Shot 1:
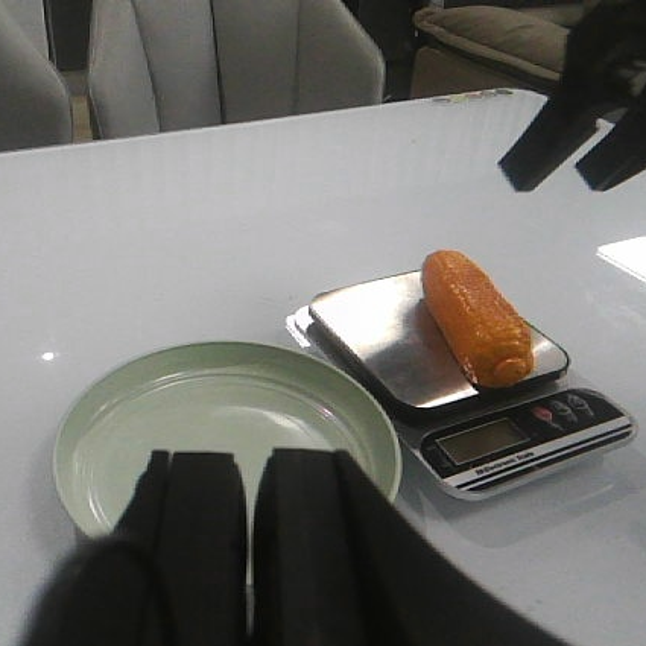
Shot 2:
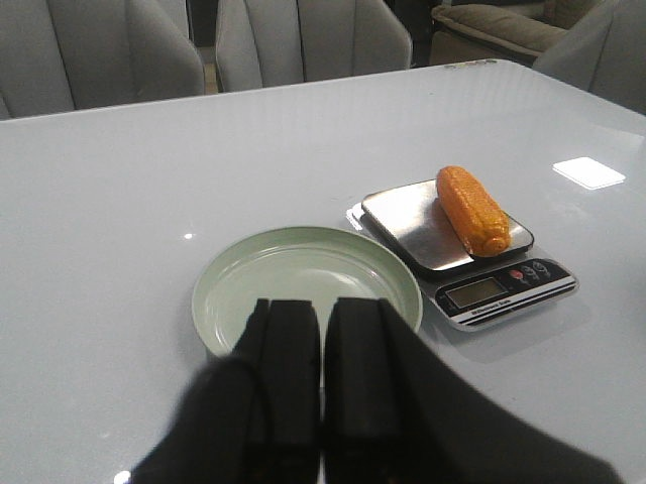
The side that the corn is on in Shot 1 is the right.
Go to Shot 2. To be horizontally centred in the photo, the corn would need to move left.
